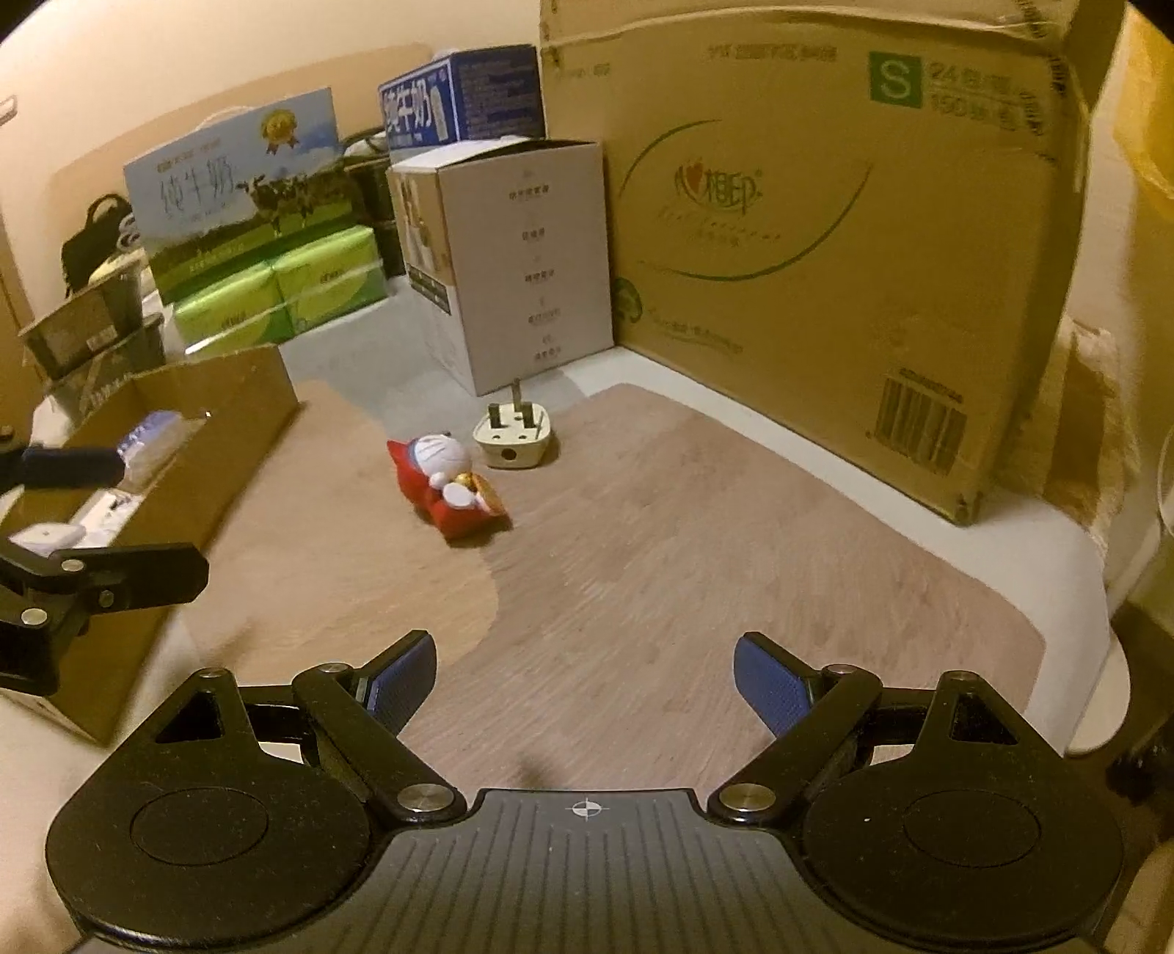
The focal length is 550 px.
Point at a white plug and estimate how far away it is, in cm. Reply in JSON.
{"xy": [515, 432], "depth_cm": 34.4}
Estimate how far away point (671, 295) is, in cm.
38.3
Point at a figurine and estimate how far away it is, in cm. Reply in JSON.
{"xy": [434, 468], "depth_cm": 29.3}
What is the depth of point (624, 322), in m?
0.444
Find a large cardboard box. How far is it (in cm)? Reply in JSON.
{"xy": [503, 230], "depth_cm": 34.8}
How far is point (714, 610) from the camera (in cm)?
25.5
